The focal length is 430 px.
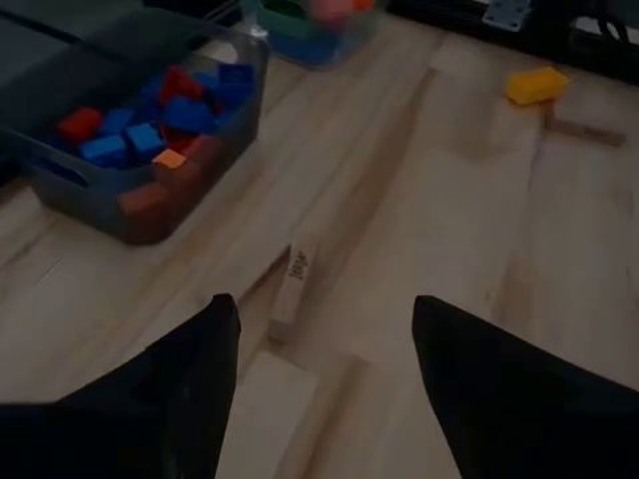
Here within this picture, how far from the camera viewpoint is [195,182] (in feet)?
1.073

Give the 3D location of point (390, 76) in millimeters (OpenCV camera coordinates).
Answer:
(82, -190, 510)

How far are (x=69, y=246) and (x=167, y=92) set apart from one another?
0.158 metres

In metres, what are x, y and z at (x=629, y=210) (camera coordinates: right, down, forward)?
(0.280, -0.026, 0.407)

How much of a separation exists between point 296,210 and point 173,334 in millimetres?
278

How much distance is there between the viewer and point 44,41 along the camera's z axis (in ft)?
6.414

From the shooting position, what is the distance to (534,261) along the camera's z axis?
0.352 meters

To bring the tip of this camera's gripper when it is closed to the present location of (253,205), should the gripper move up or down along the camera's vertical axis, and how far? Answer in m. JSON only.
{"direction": "up", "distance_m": 0.048}

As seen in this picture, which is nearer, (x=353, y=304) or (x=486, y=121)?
(x=353, y=304)

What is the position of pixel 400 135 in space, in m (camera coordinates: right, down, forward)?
(0.080, -0.104, 0.438)

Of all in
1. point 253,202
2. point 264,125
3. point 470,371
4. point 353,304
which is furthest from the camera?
point 264,125

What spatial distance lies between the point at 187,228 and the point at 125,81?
179 mm

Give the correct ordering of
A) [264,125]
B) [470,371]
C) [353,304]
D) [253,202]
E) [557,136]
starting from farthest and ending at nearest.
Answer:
[557,136], [264,125], [253,202], [353,304], [470,371]

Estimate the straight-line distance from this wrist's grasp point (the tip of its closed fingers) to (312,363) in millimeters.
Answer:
172

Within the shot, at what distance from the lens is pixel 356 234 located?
1.132 ft

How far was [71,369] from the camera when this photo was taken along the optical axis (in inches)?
9.74

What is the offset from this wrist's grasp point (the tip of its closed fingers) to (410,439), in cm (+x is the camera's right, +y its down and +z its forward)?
(5.0, 9.5, 14.0)

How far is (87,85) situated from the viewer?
36.3 cm

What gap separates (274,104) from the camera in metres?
0.448

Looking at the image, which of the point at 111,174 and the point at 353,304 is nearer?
the point at 111,174

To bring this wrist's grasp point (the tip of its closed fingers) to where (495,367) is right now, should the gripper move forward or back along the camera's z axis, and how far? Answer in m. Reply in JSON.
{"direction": "back", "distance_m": 0.037}

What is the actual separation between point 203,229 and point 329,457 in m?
0.184

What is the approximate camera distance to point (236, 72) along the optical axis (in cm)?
37.7

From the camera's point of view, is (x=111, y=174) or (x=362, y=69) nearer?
(x=111, y=174)

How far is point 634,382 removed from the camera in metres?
0.295

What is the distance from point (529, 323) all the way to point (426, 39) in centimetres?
42.5

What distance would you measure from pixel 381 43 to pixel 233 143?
0.301 m
